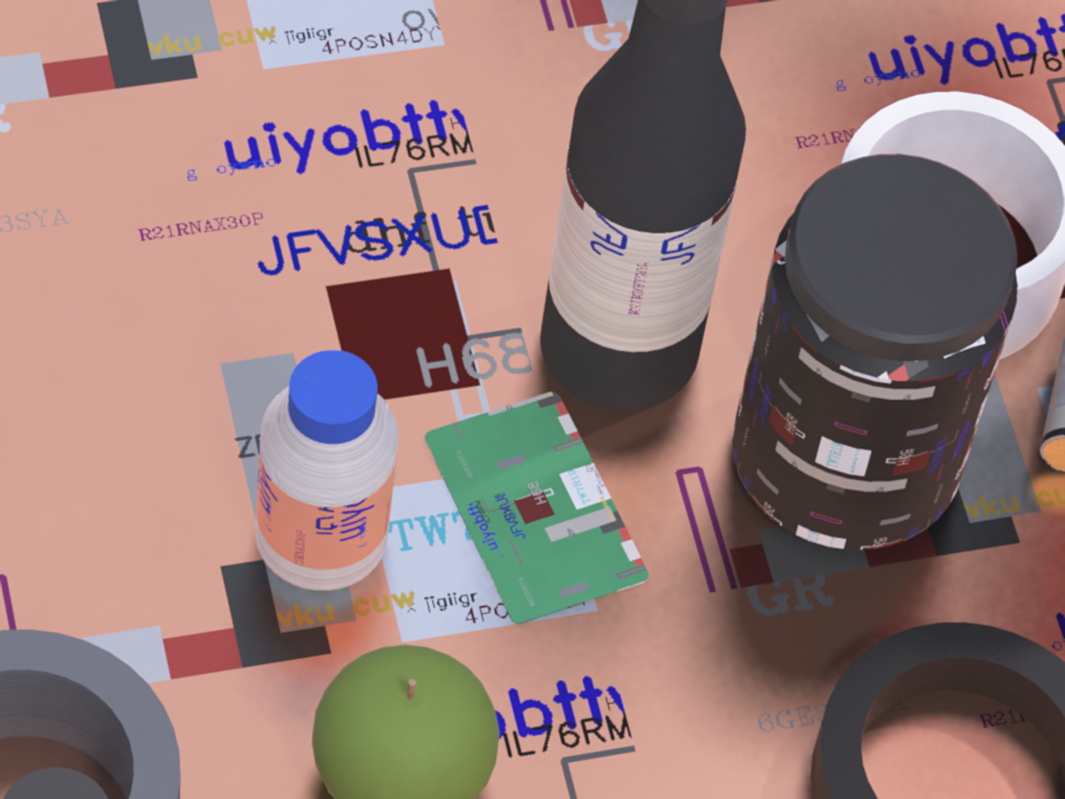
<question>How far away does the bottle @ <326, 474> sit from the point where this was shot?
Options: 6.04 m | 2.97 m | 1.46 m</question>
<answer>1.46 m</answer>
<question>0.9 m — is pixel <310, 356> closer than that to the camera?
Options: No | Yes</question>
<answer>No</answer>
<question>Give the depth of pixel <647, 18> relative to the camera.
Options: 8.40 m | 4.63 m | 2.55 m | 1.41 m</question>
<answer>1.41 m</answer>
